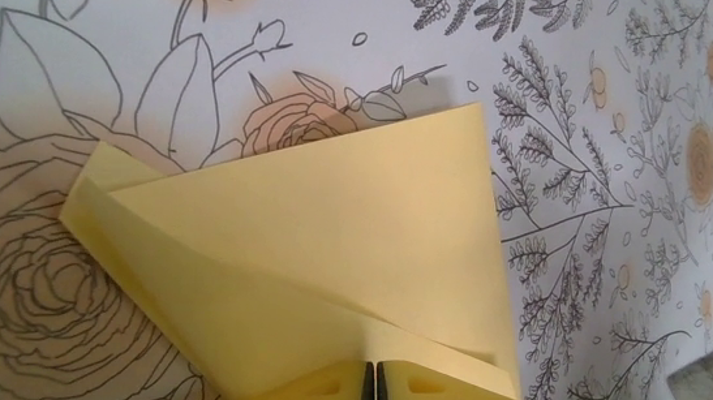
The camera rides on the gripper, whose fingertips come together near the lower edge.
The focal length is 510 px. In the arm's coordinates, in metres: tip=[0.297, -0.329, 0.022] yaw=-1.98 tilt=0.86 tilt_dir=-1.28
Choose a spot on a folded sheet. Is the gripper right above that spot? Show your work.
Folded sheet: pixel (335, 236)
Where the gripper would land: (352, 375)
Offset right in the image: about -0.007 m
Offset up in the image: about 0.028 m
Image right, in the arm's axes = (cos(yaw), sin(yaw)) = (cos(-1.98), sin(-1.98)) = (-0.398, -0.917)
Image up, in the arm's axes = (-sin(yaw), cos(yaw)) = (0.917, -0.398)
Move = offset right * image right + offset up * image up = -0.007 * (-0.398, -0.917) + 0.028 * (0.917, -0.398) = (0.028, -0.005) m
New position = tip + move = (0.297, -0.329) + (0.028, -0.005) = (0.325, -0.334) m
Length of the move = sqrt(0.028^2 + (-0.005)^2) = 0.028 m
Lined up (within 0.02 m)? 0.028 >= 0.02, so no
